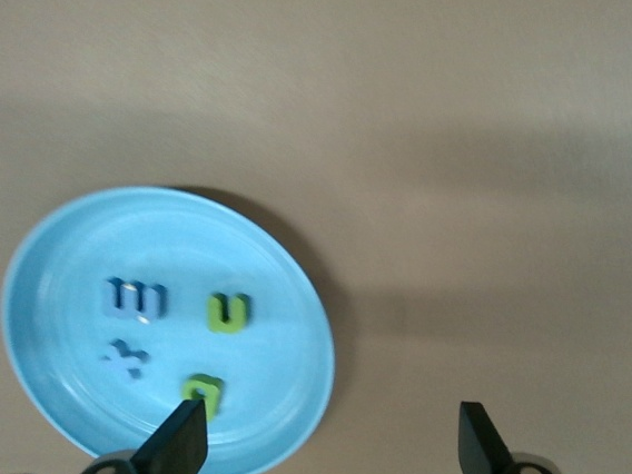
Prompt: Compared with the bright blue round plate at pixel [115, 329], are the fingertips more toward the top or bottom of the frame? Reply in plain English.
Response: The fingertips are closer to the bottom edge than the bright blue round plate at pixel [115, 329].

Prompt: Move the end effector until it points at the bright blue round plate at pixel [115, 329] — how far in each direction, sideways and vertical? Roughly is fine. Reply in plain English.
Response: To face the bright blue round plate head-on, the hand should translate 15 centimeters to the left and 1 centimeter up.

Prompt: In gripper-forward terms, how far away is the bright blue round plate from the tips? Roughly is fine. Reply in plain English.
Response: The forward offset of the bright blue round plate from the gripper's fingertips along the gripper's pointing direction is 11 centimeters.

